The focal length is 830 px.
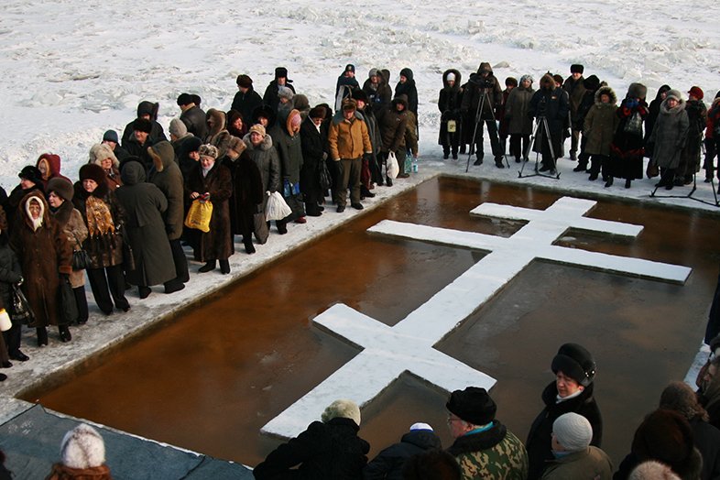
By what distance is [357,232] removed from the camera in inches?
392

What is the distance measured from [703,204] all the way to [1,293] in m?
8.49

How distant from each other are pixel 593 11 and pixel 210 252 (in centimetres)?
2513

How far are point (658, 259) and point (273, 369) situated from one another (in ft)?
15.4

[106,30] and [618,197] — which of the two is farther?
[106,30]

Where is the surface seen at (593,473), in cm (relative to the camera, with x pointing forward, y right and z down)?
(389, 110, 110)

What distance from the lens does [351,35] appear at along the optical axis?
25.0 meters

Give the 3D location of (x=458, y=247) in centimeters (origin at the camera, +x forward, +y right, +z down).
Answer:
(949, 113, 9)

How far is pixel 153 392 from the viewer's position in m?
6.48

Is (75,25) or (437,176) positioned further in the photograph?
(75,25)

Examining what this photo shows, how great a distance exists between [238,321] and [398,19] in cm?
2179

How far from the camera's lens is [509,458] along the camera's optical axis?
4.00 meters

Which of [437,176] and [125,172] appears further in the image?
[437,176]

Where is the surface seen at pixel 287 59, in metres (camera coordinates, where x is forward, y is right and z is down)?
(22.25, -1.96, -4.87)

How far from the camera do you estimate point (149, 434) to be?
19.5 feet

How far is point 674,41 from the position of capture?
23797 mm

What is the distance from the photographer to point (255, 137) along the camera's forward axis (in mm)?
9047

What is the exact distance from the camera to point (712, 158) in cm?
1139

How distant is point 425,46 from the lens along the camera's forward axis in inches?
928

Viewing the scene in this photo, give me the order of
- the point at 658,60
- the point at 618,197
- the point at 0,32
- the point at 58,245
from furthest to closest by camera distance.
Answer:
the point at 0,32 > the point at 658,60 > the point at 618,197 > the point at 58,245

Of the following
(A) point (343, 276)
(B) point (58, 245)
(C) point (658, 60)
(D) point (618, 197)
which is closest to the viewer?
(B) point (58, 245)

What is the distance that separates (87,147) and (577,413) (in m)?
11.0

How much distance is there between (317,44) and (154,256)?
56.8 ft
